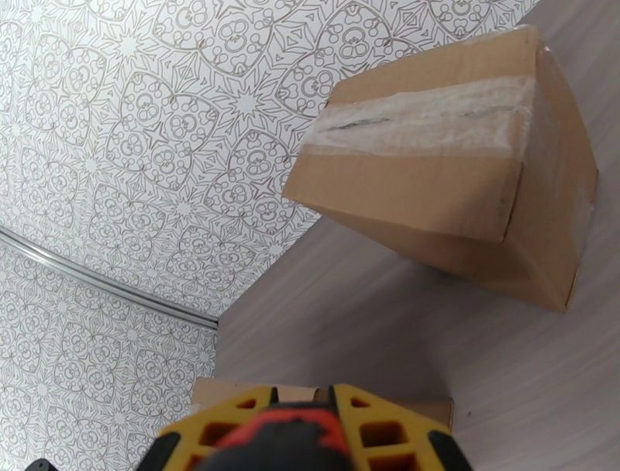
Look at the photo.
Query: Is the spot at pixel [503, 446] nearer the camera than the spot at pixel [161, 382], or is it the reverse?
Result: the spot at pixel [503, 446]
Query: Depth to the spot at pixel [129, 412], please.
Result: 57.9 cm
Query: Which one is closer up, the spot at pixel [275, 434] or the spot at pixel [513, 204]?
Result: the spot at pixel [275, 434]
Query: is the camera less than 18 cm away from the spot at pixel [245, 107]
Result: no
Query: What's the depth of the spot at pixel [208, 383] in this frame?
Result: 24.6 cm
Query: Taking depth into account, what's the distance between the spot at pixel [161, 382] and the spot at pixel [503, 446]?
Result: 74.7 cm
